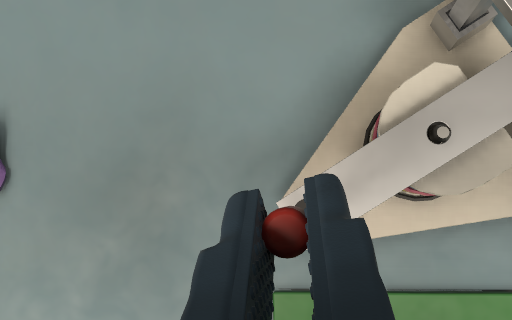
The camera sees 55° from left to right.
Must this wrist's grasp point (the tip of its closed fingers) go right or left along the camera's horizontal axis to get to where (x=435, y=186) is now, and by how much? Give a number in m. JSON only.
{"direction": "right", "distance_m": 0.079}

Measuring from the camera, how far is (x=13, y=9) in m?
0.412

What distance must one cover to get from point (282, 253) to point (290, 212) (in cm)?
1.1

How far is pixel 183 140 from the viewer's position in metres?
0.378

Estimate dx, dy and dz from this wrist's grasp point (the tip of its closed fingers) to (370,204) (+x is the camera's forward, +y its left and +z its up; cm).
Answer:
(8.6, -4.6, -0.6)

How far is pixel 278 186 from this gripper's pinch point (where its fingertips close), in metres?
0.212

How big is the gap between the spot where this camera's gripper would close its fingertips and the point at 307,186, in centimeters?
1.4

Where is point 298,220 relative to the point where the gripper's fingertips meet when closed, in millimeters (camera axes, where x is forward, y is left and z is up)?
(-21, -1, -1)

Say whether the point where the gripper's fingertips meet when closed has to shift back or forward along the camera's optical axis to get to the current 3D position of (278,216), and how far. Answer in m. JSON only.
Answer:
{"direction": "back", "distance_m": 0.020}

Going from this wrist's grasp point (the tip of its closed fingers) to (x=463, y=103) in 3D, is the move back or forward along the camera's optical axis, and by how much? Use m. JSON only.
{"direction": "forward", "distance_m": 0.081}

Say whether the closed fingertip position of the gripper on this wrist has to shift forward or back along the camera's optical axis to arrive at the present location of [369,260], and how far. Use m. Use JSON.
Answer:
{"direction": "back", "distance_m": 0.050}

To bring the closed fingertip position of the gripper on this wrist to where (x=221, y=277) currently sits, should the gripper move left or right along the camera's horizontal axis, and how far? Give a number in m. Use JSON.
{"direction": "left", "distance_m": 0.018}

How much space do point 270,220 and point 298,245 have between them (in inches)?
0.40

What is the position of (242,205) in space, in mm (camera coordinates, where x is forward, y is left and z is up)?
(139, 4, -13)

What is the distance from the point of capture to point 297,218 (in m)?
0.131

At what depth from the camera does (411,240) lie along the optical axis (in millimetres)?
344

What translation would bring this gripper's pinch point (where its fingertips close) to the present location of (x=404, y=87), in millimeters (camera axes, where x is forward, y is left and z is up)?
(96, -65, 53)

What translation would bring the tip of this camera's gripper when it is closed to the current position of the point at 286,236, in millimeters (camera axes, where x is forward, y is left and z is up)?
(-20, 2, -5)

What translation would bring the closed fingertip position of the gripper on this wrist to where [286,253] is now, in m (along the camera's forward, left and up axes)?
(-0.021, 0.002, -0.010)
